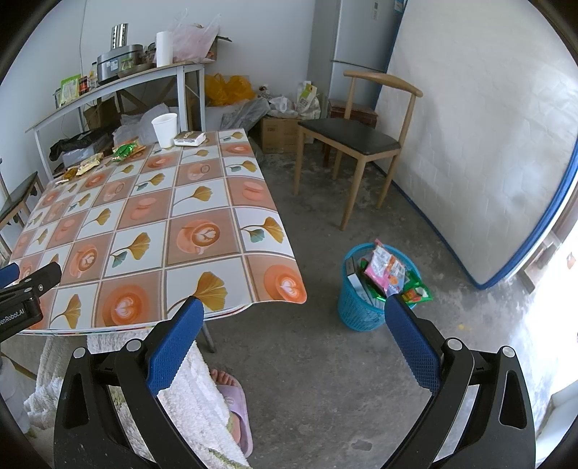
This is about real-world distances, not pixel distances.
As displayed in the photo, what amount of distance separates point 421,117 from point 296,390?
1467 mm

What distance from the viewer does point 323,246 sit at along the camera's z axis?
0.934m

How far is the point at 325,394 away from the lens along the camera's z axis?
1.716 feet

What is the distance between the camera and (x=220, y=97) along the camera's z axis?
4.628 feet

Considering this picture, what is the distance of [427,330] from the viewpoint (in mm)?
73

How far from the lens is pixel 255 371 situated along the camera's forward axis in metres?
0.561

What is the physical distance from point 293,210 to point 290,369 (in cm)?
73.0

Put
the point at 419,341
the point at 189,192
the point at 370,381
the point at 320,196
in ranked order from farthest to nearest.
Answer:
the point at 320,196
the point at 370,381
the point at 189,192
the point at 419,341

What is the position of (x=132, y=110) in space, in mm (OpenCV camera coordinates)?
(-1461, -1138, 1347)

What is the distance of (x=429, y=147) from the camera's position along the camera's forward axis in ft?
3.360

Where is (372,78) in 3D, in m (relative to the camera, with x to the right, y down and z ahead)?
(0.376, -0.766, 0.823)

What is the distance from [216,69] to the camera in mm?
1473

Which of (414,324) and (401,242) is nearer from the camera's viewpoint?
(414,324)

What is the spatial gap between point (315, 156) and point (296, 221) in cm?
76.4

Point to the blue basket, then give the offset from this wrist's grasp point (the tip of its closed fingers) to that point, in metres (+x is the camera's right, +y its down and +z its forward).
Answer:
(356, 307), offset (0.168, 0.157, 0.442)

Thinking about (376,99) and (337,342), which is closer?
(337,342)

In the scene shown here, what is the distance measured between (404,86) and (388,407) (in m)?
1.224

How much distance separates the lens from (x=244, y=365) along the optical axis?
22.37 inches
